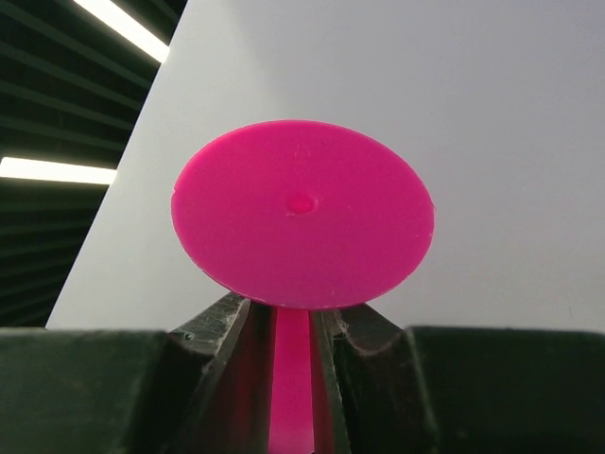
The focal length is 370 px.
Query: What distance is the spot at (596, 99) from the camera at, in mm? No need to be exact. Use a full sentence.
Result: The spot at (596, 99) sits 545 mm from the camera.
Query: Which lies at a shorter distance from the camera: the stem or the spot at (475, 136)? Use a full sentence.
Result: Weighing the stem against the spot at (475, 136) for camera distance, the nearer is the stem.
